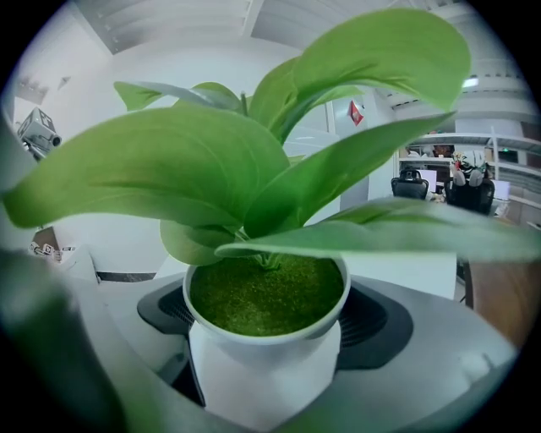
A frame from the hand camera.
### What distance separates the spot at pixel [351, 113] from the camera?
24.7 inches

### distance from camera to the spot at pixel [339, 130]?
23.9 inches

